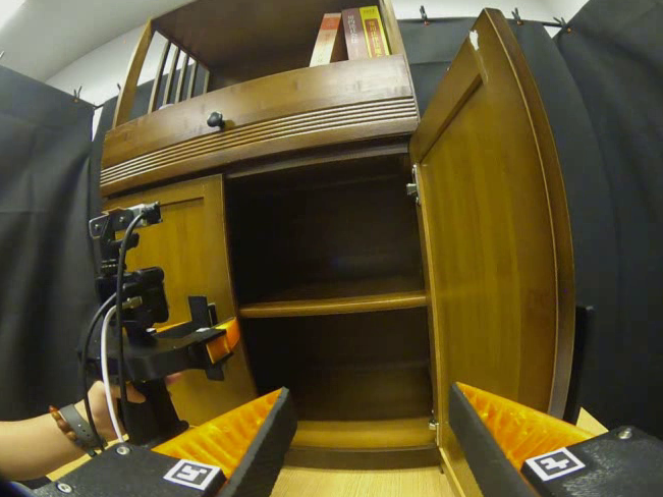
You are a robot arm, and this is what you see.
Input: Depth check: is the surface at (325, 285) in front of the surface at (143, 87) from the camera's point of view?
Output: yes
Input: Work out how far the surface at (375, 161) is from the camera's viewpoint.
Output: 475 mm
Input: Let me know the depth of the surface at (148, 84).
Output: 1064 mm
